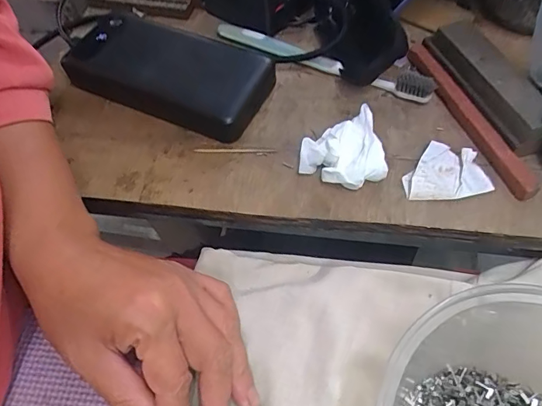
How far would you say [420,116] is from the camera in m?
0.313

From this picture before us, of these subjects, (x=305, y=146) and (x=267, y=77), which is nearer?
(x=305, y=146)

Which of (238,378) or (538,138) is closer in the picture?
(238,378)

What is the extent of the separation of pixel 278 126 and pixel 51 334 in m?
0.196

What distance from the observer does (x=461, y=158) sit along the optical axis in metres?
0.279

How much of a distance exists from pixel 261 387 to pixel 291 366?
20 mm

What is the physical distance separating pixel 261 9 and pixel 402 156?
16.4 cm

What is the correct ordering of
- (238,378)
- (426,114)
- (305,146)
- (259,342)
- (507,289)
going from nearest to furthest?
1. (507,289)
2. (238,378)
3. (259,342)
4. (305,146)
5. (426,114)

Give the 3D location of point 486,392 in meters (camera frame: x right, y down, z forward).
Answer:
(0.117, 0.103, 0.234)

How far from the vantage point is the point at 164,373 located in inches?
8.10

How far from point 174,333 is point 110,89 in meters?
0.204

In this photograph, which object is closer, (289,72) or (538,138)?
(538,138)

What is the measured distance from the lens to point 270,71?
0.326m

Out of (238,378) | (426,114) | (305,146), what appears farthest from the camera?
(426,114)

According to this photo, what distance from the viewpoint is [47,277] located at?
0.719ft

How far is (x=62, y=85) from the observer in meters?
0.348

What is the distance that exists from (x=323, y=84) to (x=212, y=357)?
217mm

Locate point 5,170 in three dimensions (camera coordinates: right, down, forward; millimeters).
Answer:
(-148, -18, 240)

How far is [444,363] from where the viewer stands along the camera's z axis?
0.244 meters

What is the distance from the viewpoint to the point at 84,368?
0.213 m

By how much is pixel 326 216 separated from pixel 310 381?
0.098 m

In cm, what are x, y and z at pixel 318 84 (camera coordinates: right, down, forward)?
(3.7, -9.2, 33.5)

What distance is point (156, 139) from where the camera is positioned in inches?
12.23
